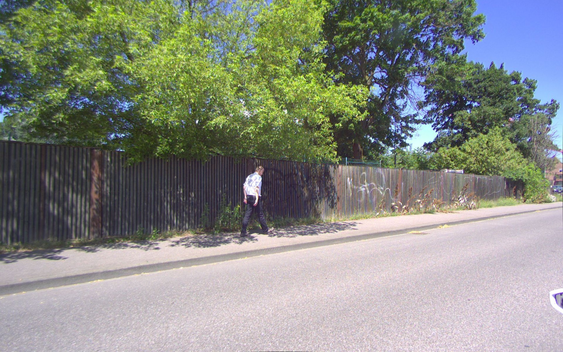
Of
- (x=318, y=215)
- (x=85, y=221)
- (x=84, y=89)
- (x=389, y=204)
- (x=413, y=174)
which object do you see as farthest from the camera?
(x=413, y=174)

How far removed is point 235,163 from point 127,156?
9.60ft

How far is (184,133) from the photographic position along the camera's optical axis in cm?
762

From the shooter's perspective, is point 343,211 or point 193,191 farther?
point 343,211

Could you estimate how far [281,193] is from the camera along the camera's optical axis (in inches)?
383

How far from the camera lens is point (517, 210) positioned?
16227mm

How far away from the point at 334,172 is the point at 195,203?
5.57 metres

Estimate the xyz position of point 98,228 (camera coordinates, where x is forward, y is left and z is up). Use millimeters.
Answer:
(6690, 4294, -1117)

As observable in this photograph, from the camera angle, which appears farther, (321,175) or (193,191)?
(321,175)

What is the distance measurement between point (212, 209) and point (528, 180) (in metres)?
28.9

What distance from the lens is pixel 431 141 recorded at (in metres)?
33.5

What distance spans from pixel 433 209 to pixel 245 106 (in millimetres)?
11903

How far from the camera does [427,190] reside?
13.6m

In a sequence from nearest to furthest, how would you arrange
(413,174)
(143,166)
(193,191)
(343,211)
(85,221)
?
1. (85,221)
2. (143,166)
3. (193,191)
4. (343,211)
5. (413,174)

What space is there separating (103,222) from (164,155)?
2.05 m

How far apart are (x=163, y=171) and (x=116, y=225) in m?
1.64

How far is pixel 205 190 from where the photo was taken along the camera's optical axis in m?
8.16

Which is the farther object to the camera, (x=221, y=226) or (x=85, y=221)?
(x=221, y=226)

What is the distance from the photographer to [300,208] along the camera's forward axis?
401 inches

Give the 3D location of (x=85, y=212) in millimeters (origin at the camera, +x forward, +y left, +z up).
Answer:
(6523, 4469, -738)

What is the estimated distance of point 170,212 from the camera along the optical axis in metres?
7.60

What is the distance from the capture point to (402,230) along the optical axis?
9356 mm

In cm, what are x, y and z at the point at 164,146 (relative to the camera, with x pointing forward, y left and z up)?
(717, 297, 75)
